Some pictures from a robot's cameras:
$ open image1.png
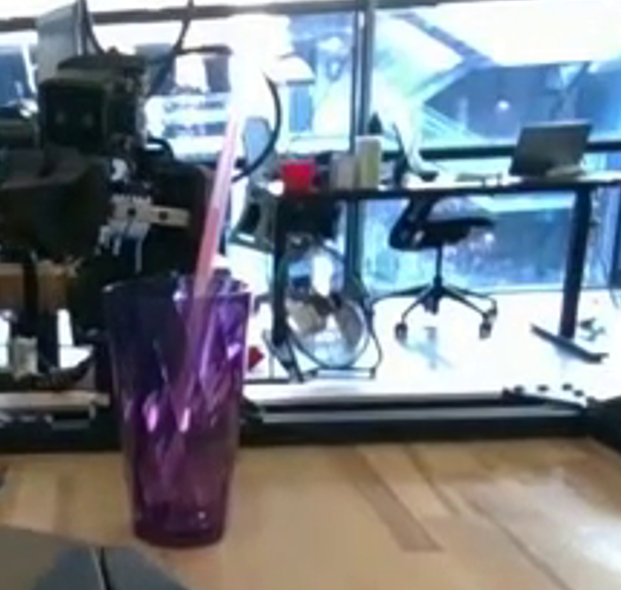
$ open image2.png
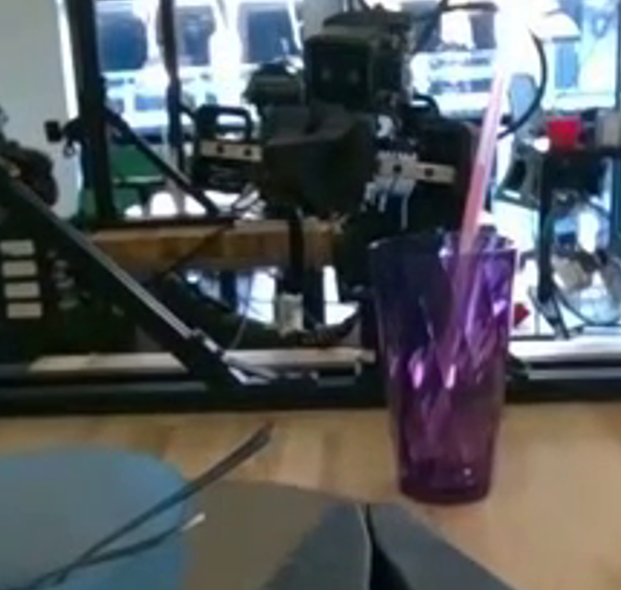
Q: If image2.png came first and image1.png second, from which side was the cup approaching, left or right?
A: right
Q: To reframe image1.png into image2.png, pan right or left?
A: left
